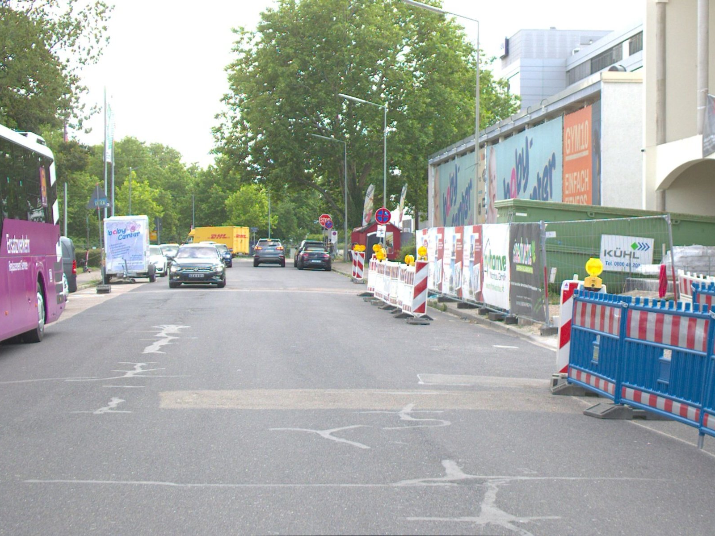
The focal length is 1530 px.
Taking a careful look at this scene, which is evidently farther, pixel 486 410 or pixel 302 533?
pixel 486 410

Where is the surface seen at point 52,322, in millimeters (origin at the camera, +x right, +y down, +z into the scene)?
(-4687, 838, 23612)

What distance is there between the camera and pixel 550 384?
16.5 m

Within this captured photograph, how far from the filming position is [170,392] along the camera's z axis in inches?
580

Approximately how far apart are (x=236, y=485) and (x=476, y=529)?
1.89m

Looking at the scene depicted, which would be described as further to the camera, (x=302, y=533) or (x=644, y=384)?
(x=644, y=384)

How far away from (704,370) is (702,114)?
35531mm

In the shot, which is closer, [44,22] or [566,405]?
[566,405]

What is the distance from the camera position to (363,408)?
1356 centimetres

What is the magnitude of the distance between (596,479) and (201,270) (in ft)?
137

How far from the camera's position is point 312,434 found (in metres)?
11.7

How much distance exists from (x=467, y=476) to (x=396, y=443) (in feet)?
4.81

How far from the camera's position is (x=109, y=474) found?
976 centimetres

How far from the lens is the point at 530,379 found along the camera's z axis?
16.8 m

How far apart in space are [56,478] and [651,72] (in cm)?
4496

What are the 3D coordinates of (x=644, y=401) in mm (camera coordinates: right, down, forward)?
(2582, 1190, 13756)

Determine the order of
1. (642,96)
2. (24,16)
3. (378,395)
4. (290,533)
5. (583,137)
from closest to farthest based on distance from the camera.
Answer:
(290,533)
(378,395)
(642,96)
(583,137)
(24,16)

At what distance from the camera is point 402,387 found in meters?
15.5

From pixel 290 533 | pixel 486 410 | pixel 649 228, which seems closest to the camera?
pixel 290 533

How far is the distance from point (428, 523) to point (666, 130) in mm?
39825

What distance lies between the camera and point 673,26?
46467 millimetres

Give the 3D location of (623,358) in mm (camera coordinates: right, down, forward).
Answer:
(2523, 859, 14517)

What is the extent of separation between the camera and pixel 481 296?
1470 inches
